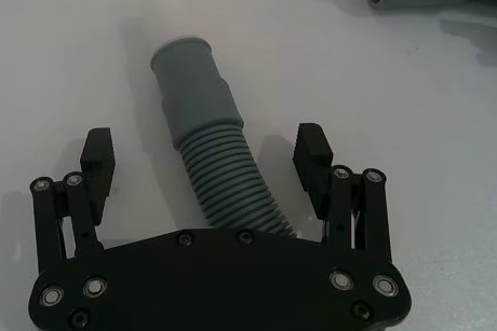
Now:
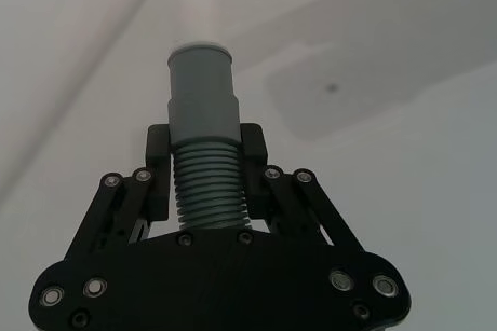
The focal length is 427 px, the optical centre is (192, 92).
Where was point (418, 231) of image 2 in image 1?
[417, 115]
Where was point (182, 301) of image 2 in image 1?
on the gripper
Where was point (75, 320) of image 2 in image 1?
on the gripper
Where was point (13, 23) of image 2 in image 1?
out of view
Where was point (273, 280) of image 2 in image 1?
on the gripper
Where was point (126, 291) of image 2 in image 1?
on the gripper
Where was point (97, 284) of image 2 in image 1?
on the gripper
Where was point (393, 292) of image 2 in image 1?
on the gripper
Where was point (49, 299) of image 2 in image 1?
on the gripper
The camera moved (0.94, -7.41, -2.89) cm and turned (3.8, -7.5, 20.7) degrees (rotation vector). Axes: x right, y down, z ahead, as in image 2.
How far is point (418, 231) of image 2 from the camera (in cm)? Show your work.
In image 1: (417, 115)
Lens distortion: small
Corrected for the turn = (417, 115) rotated by (-3.8, 7.5, -20.7) degrees = (491, 47)
Parallax in y = 47 - 231 = -184 px
Pixels from centre = 47 - 92 = -45 px
Depth = (focal length * move down - pixels from centre * move ahead) / parallax = (427 * (-7.41) - (-45) * (-2.89)) / (-184) = (-3164.07 - 130.05) / (-184) = -3294.12 / (-184) = 17.9 cm
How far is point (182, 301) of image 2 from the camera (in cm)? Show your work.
In image 1: it moves with the camera, so can't triangulate
Depth by eye: about 8.6 cm
